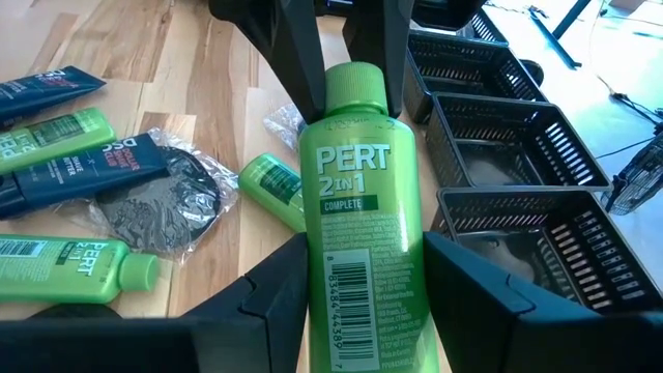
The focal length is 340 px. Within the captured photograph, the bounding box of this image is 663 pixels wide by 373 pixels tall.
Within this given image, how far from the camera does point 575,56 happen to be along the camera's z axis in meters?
2.62

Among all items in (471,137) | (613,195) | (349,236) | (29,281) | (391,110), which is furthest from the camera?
(613,195)

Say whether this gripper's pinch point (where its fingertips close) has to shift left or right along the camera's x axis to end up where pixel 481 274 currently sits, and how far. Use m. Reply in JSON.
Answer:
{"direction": "right", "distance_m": 0.021}

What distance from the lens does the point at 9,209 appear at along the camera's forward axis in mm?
208

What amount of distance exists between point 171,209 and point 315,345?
188 mm

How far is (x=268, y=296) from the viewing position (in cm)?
6.5

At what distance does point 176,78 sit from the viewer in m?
0.33

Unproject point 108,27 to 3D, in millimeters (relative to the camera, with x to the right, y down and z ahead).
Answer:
(-242, -167, 350)

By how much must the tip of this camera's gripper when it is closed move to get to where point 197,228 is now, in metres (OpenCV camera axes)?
(-0.110, 0.011, 0.129)

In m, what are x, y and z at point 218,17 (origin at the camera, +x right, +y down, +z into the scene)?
(-0.053, -0.075, 0.147)

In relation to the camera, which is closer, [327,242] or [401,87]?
[327,242]

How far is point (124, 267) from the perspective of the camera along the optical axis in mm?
200

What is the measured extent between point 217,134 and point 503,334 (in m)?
0.29

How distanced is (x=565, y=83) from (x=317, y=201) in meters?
2.84

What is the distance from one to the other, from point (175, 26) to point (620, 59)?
141.91 inches

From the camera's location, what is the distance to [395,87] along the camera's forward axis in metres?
0.12

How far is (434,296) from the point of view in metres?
0.09

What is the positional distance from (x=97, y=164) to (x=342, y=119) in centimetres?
21.8

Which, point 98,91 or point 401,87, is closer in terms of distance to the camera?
point 401,87

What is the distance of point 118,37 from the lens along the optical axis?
1.134 feet

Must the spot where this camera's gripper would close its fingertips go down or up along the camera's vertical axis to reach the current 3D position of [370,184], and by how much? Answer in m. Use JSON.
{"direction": "up", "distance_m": 0.019}

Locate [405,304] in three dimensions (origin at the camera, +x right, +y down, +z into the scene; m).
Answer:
(0.018, 0.031, 0.090)

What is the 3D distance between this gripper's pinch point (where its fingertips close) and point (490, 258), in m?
0.23

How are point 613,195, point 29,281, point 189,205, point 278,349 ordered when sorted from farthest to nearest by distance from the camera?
point 613,195
point 189,205
point 29,281
point 278,349

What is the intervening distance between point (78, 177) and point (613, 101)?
3.04 meters

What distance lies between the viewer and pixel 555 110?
361mm
